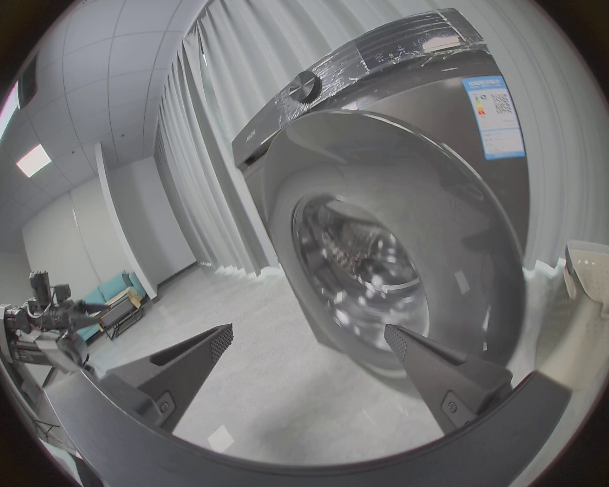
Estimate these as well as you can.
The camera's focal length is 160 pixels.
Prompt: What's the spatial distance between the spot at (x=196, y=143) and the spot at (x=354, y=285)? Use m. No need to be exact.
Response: 1.74 metres.

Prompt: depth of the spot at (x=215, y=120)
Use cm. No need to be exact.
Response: 107 centimetres.

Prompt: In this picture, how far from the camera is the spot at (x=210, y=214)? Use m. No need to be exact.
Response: 1.66 metres.

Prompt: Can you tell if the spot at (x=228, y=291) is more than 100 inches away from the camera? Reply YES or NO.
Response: NO.

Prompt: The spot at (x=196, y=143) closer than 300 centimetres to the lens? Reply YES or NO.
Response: YES.

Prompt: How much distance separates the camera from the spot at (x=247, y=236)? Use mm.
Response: 1425 millimetres.

